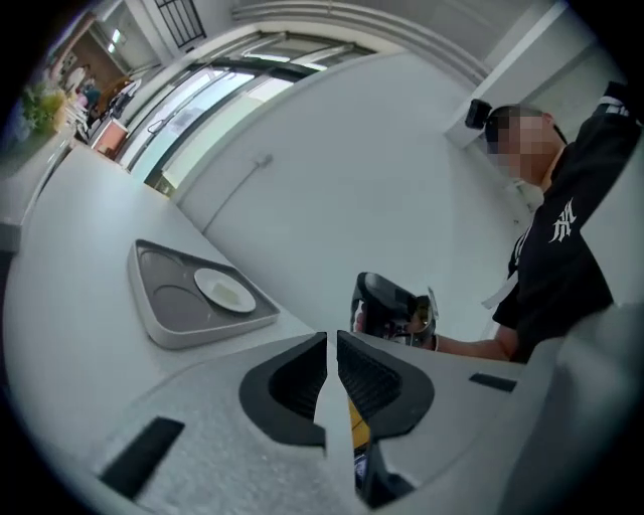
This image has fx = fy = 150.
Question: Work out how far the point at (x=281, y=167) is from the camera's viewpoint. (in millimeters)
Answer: 740 millimeters.

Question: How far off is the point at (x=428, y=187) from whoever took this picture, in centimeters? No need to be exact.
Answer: 76 centimeters.

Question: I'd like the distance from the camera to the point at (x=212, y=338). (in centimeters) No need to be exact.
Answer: 19 centimeters.

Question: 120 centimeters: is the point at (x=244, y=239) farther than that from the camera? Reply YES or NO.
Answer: NO.

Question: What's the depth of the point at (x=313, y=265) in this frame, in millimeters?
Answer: 684 millimeters.

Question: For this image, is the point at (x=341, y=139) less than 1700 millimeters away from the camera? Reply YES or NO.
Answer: YES.

